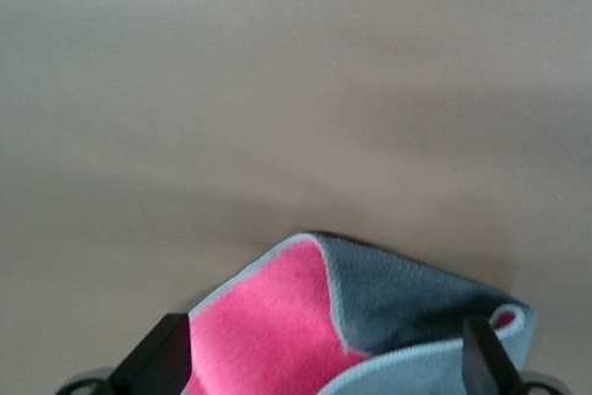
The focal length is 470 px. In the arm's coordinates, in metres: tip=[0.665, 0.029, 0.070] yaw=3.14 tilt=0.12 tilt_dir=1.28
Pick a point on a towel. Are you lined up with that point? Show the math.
Towel: at (330, 341)
Going straight down, the gripper lands at: (341, 257)
Offset right in the picture ≈ -0.009 m
Offset up in the picture ≈ -0.056 m
Picture right, in the arm's axes = (cos(yaw), sin(yaw)) = (cos(3.14), sin(3.14)) = (-1.000, 0.002)
Picture up, in the arm's axes = (-sin(yaw), cos(yaw)) = (-0.002, -1.000)
Move = offset right × picture right + offset up × picture up = -0.009 × (-1.000, 0.002) + (-0.056) × (-0.002, -1.000) = (0.009, 0.056) m
Target = tip + move = (0.665, 0.029) + (0.009, 0.056) = (0.674, 0.085) m
Length of the move = √(0.009² + 0.056²) = 0.057 m
Lined up (within 0.02 m)? 0.057 ≥ 0.02, so no
